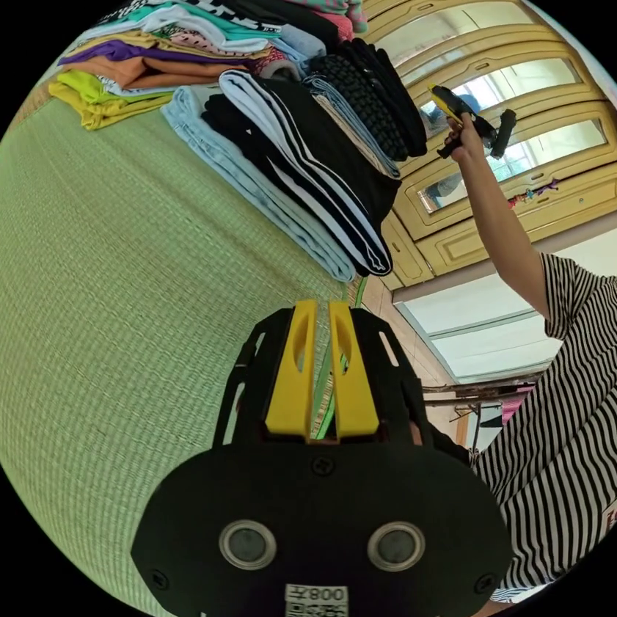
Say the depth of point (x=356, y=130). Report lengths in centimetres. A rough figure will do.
49
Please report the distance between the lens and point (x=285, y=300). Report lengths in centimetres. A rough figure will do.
28
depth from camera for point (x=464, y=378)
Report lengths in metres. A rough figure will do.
2.57
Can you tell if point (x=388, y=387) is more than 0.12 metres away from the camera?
nope
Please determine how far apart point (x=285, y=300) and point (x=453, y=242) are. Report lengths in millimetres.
1416
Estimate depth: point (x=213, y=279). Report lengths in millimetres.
226
